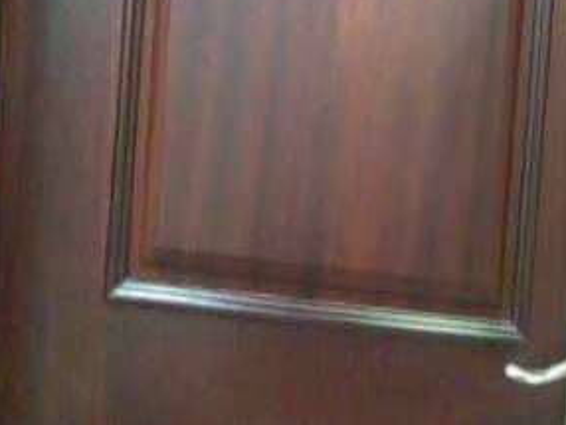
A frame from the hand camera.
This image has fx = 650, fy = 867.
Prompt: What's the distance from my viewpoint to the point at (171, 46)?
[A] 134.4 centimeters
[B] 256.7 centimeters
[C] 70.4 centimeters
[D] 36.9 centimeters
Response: C

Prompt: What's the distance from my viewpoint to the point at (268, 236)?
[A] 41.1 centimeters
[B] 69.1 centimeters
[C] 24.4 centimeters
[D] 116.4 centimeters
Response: B

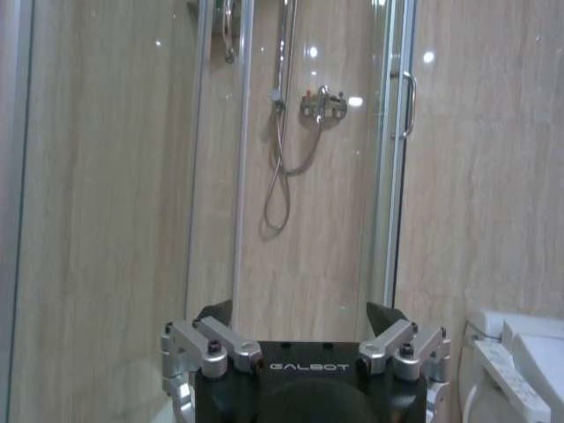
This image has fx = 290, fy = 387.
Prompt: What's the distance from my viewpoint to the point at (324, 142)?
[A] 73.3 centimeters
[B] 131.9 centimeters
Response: B

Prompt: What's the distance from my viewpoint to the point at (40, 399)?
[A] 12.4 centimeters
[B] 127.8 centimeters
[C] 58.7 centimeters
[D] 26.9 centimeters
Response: C

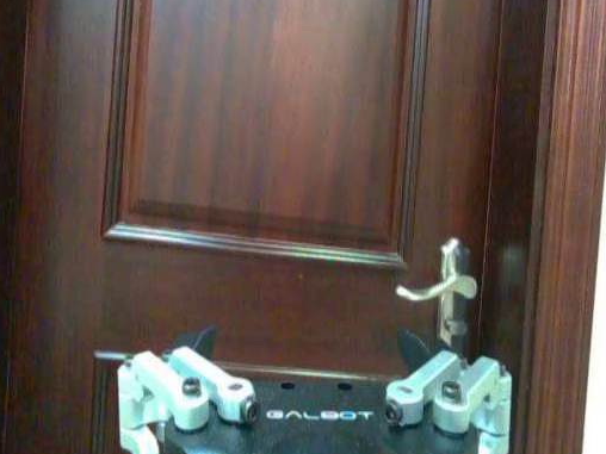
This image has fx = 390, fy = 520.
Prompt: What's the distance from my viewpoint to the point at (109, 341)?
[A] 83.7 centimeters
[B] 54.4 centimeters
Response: B

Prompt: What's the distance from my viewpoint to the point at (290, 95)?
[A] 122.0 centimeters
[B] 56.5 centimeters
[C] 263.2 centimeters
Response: B

